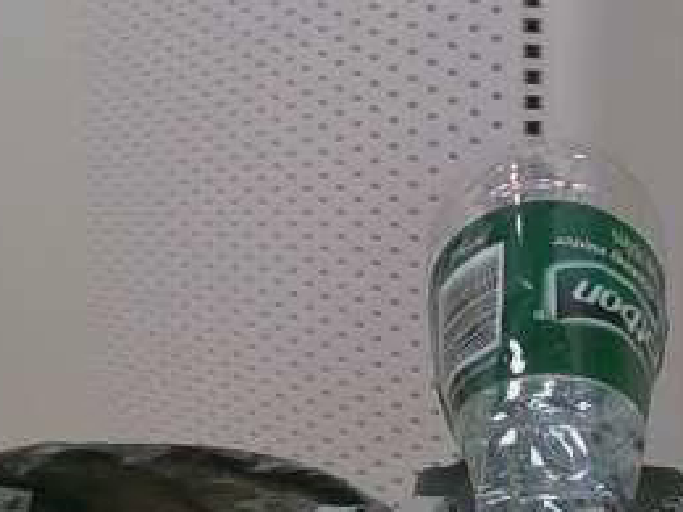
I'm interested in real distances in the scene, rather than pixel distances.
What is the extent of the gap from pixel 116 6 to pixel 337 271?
34.9cm

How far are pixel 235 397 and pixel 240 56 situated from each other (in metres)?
0.244

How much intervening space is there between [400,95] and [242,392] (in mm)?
258

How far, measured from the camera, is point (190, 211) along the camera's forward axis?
0.797 meters

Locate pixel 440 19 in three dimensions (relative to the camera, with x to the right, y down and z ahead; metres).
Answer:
(0.057, -0.136, 0.589)

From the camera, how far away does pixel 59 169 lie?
105.3 cm

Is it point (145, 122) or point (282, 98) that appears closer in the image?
point (282, 98)

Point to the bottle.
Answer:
[552,340]

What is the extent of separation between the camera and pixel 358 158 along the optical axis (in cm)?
64.8

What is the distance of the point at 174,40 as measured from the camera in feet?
2.645

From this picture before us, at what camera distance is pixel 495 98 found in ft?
1.836

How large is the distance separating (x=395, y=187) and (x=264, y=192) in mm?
131

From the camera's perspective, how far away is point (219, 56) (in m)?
0.760

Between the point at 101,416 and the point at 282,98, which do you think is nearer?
the point at 282,98

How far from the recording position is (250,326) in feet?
2.434

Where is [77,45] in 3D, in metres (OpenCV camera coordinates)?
(-0.224, -0.182, 0.928)

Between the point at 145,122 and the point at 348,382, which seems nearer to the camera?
the point at 348,382

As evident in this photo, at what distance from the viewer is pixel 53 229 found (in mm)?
1070
